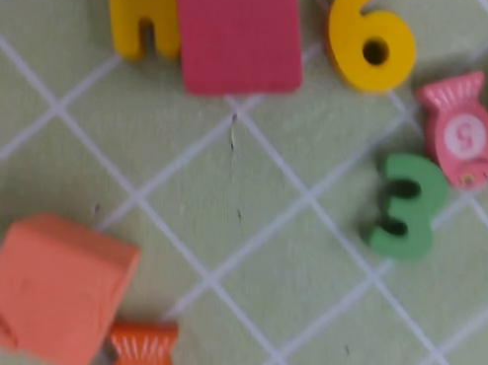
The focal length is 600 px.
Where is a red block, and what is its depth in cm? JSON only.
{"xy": [240, 34], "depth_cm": 17.9}
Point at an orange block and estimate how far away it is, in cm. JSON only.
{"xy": [66, 273], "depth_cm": 17.6}
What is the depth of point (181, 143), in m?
0.210
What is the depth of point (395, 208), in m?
0.213
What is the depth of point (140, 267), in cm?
21.2
